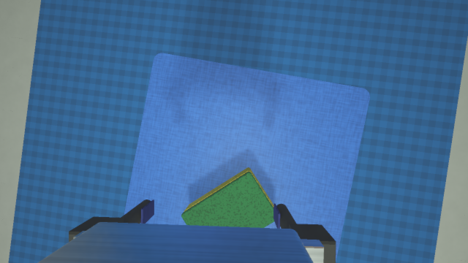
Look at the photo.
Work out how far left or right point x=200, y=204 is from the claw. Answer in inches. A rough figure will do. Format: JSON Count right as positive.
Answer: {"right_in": -1}
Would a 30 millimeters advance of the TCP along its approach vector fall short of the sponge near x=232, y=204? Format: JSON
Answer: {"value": true}
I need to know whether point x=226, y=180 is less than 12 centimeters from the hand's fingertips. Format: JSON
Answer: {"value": true}
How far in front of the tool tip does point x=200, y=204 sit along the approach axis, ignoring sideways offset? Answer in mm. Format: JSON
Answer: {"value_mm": 54}
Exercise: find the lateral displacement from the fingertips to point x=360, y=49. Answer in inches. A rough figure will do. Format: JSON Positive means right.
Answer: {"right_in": 7}
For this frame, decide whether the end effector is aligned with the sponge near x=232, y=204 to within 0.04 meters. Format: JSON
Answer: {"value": true}
